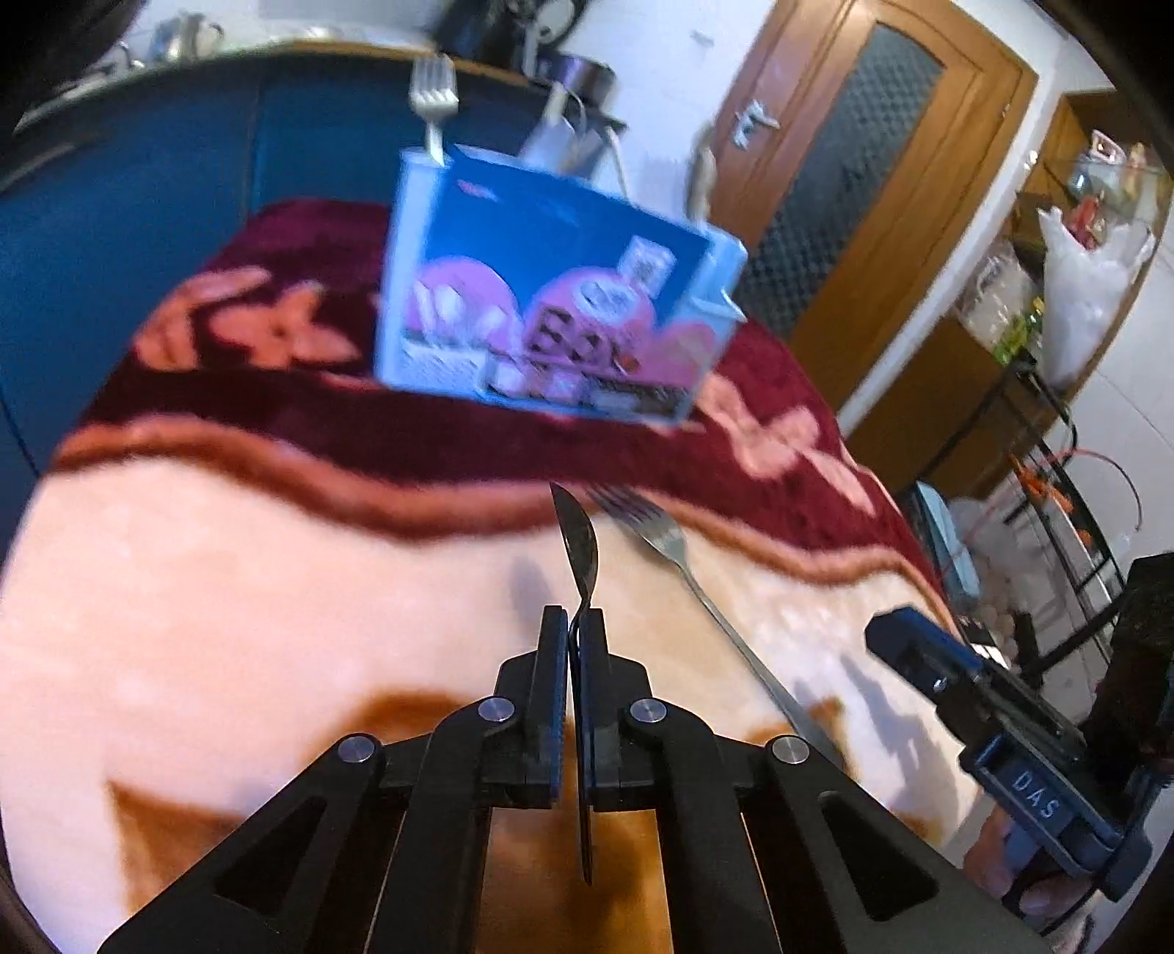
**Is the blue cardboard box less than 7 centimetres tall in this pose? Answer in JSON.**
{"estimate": false}

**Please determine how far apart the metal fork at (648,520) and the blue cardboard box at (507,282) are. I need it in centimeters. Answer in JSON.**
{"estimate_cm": 12.2}

